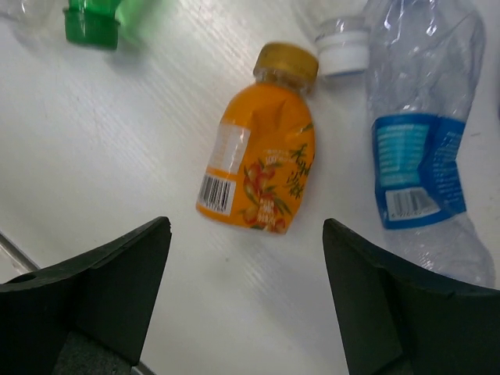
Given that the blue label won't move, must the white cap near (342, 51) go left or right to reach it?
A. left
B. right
B.
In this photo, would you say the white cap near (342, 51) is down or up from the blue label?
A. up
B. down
A.
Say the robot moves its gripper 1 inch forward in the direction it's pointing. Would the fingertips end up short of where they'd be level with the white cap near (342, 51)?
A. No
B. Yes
B.
